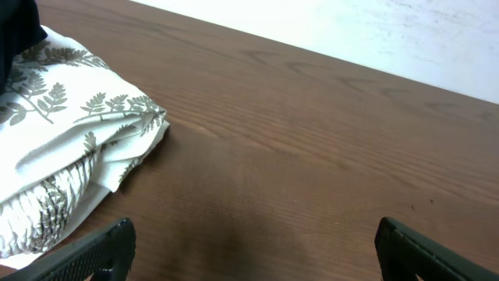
the black garment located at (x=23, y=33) separation from fingertips: 186 millimetres
